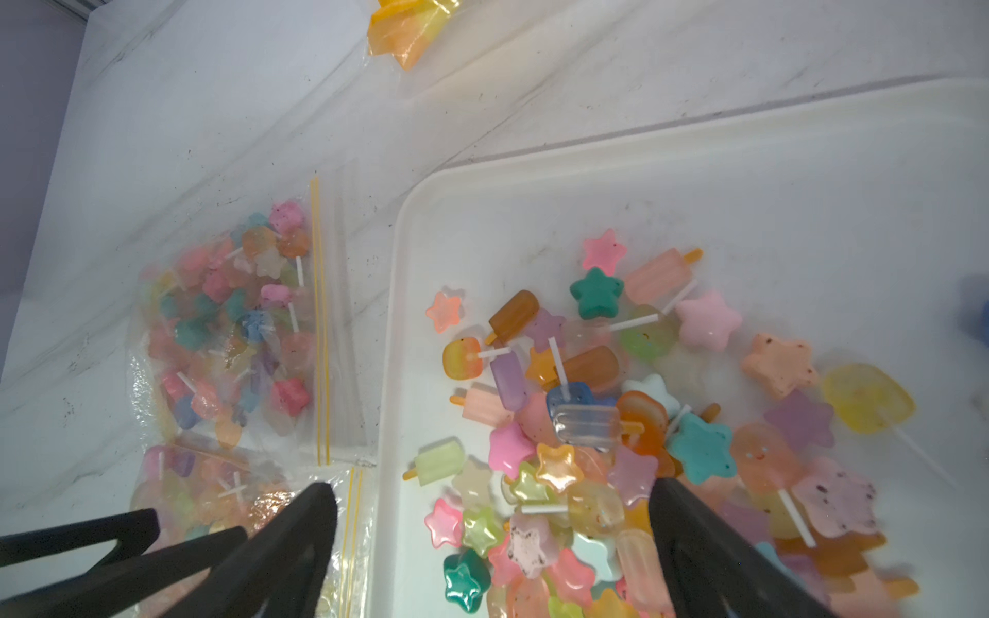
What's the sideways correction so the jaws line up with the white tray at (829, 200)? (Unit: millimeters) -> 140 right
How deep is the white tray at (829, 200) relative to the fingertips, in the gripper's pointing direction? (Unit: millimeters) Digits only. -> 83
In the robot's wrist image, does the tool tip move up or down to aim at the white tray at (829, 200)? -> up
